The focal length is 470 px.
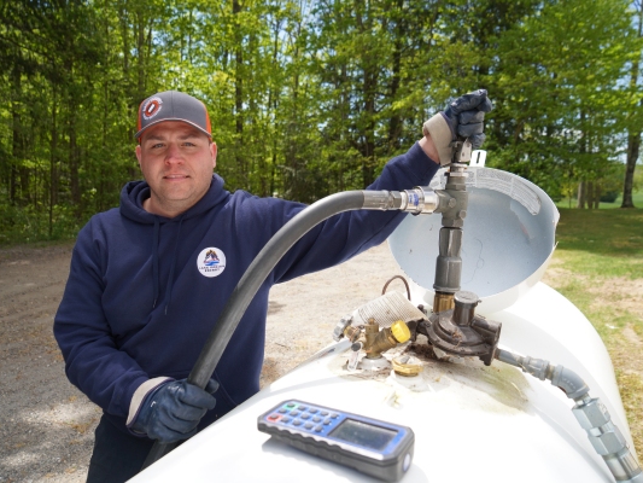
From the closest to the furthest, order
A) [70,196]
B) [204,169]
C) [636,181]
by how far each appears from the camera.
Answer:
[204,169] → [70,196] → [636,181]

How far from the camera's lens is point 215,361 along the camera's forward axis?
1.23 m

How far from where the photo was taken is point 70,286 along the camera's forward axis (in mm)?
1666

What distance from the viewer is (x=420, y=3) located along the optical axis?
1656 cm

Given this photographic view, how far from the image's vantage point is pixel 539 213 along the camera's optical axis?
1761 mm

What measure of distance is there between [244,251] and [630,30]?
1628 centimetres

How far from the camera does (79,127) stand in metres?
12.6

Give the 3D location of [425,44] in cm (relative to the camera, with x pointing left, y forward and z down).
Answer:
(-380, 1725, -723)

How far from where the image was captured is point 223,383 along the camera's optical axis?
170cm

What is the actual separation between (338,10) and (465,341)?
17.8 m

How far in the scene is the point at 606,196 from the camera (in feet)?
153

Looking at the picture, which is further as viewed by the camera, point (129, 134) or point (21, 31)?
point (129, 134)

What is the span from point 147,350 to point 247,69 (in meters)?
17.2

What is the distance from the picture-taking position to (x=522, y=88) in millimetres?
13555

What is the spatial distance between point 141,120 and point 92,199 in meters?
14.5

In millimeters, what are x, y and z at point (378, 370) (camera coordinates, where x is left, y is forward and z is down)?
(-158, 1310, 358)

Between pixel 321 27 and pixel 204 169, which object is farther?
pixel 321 27

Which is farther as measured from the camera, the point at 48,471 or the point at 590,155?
the point at 590,155

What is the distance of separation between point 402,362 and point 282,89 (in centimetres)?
2066

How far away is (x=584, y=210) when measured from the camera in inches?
712

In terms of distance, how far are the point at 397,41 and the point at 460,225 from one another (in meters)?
17.4

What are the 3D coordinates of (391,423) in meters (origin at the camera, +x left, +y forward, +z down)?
(-0.15, 0.99, 0.38)

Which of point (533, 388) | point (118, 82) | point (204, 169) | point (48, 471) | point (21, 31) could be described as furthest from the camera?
point (118, 82)
